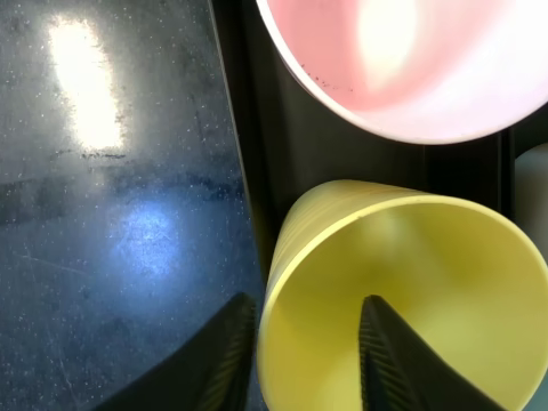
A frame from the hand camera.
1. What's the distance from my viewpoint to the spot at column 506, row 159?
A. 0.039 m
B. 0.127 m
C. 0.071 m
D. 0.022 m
B.
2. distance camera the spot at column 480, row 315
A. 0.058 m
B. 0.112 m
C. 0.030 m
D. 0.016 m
B.
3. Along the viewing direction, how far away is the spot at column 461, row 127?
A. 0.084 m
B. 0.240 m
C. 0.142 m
A.
